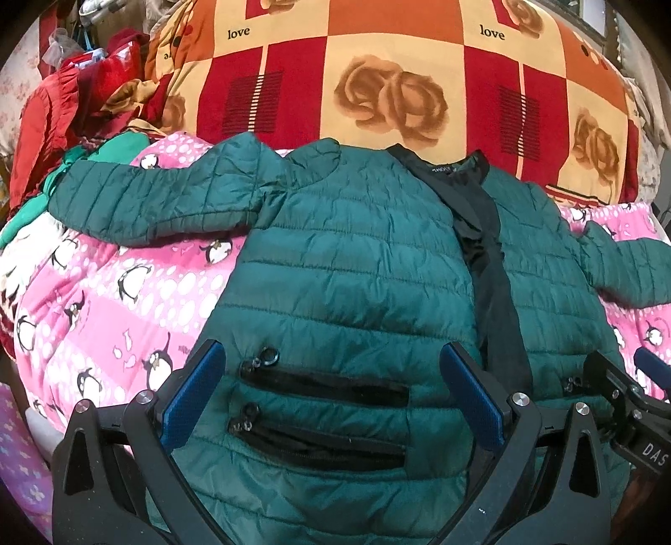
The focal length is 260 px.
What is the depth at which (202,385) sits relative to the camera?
85mm

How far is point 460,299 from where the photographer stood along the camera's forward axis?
0.198 m

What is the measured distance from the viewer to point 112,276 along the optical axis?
236mm

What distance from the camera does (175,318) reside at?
0.671ft

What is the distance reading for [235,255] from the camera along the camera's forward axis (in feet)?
0.814

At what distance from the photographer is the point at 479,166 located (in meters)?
0.347

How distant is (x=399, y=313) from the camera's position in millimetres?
187

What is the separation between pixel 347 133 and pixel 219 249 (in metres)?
0.300

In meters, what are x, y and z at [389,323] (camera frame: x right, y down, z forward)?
(0.041, 0.035, 0.183)

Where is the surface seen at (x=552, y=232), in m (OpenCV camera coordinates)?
(0.332, -0.064, 0.280)

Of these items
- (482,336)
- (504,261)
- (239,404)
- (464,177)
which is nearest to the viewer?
(239,404)

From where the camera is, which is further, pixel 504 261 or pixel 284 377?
pixel 504 261

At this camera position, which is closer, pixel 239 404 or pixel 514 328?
pixel 239 404

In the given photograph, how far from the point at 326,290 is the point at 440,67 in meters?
0.453

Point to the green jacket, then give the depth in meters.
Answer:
(357, 268), 0.213 meters

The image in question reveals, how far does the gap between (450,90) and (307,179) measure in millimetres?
332

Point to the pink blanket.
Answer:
(105,302)

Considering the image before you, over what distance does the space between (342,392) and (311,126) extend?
429 millimetres

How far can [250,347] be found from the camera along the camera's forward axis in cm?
16.9
